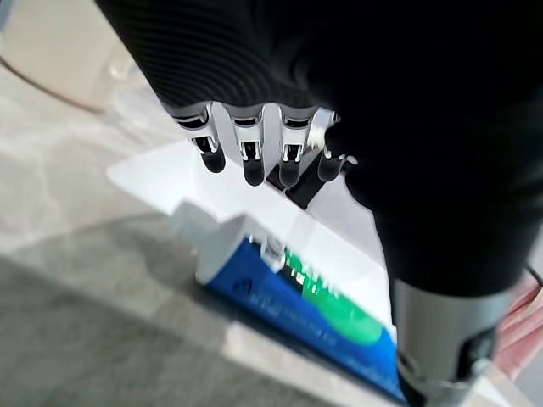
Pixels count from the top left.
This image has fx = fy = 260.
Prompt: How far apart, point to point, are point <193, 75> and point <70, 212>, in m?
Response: Around 0.096 m, point to point.

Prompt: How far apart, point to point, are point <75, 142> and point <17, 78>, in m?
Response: Around 0.095 m, point to point.

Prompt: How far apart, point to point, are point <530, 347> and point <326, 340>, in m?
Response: Around 0.970 m, point to point.

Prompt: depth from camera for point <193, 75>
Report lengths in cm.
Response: Roughly 7.7 cm from the viewpoint.

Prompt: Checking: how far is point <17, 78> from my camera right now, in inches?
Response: Roughly 7.8 in.

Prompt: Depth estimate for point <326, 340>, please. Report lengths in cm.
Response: Maybe 15.8 cm.

